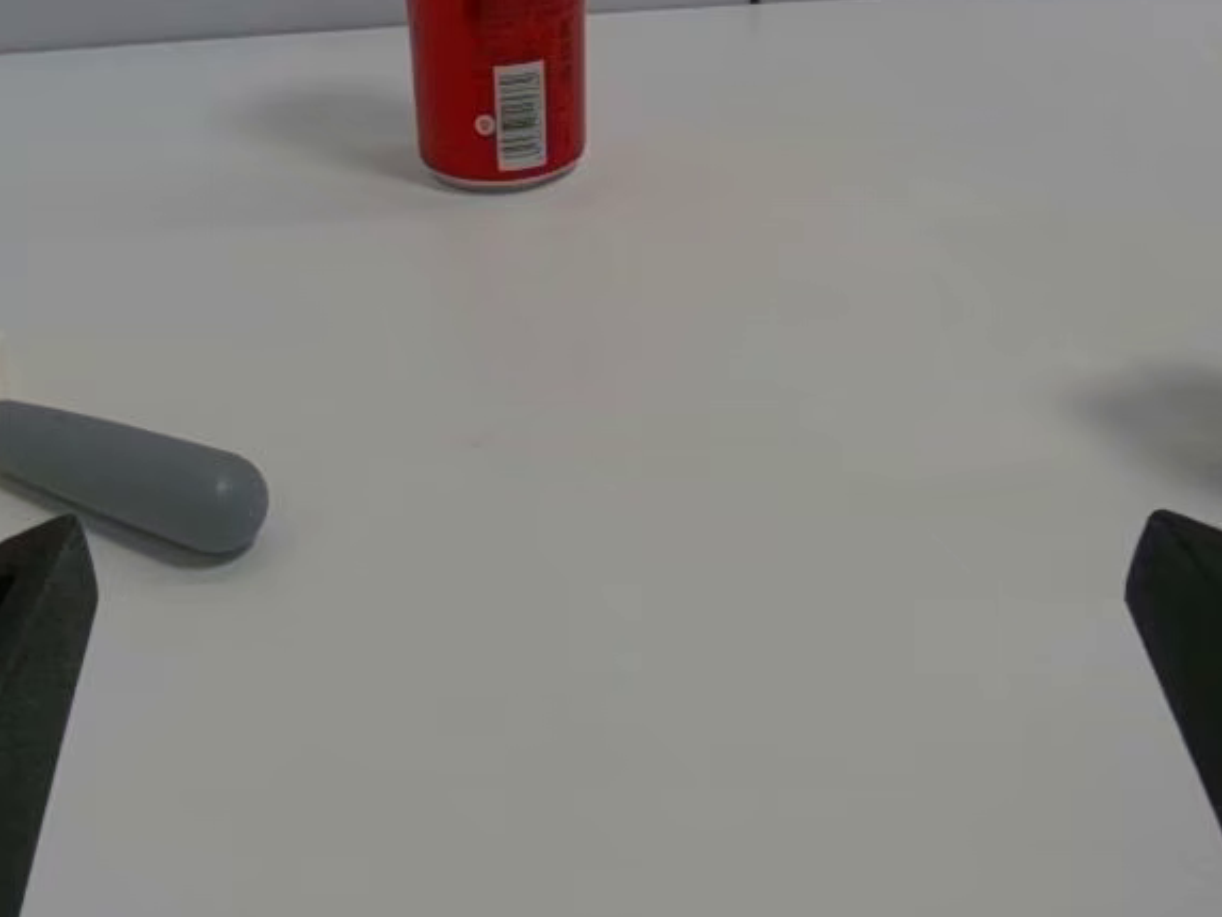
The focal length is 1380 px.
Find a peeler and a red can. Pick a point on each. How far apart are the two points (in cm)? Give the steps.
Peeler: at (169, 487), depth ≈ 30.3 cm
Red can: at (500, 103), depth ≈ 44.0 cm
Difference across the image ≈ 15.3 cm
Depth difference = 44.0 - 30.3 = 13.7 cm
Total distance = √(difference across the image² + depth difference²) = √(15.3² + 13.7²) = 20.5 cm
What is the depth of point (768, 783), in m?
0.25
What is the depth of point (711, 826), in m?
0.25
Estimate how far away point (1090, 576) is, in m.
0.29
